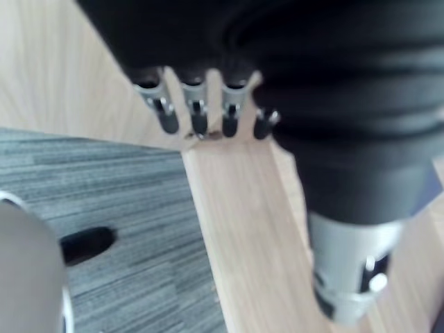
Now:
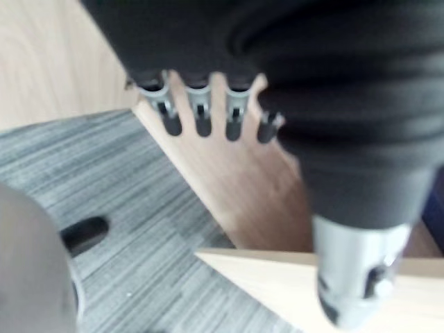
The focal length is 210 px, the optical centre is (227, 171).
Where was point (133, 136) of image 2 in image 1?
[172, 174]
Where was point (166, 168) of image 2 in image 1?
[188, 213]
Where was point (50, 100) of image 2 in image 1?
[122, 128]
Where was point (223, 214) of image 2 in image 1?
[223, 277]
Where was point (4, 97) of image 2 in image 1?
[88, 116]
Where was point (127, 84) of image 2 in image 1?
[188, 135]
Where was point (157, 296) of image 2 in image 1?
out of view
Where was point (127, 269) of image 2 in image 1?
[111, 304]
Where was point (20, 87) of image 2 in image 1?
[106, 114]
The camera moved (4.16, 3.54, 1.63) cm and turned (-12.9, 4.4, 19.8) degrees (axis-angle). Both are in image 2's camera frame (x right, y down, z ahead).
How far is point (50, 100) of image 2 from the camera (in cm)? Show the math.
Match in image 1: (122, 128)
Lens distortion: small
Corrected for the turn = (122, 128) rotated by (12.9, -4.4, -19.8) degrees = (77, 120)
Disparity in x = 77 − 50 = 27 px
Pixels from centre = 77 − 227 = -150 px
Depth = (focal length × move right − pixels from centre × move ahead) / disparity = (210 × 4.16 − (-150) × 1.63) / 27 = (873.6 − (-244.5)) / 27 = 1118.1 / 27 = 41.4 cm
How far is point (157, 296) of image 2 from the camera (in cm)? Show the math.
Match in image 1: out of view, so can't triangulate
Depth by eye ≈ 54.7 cm
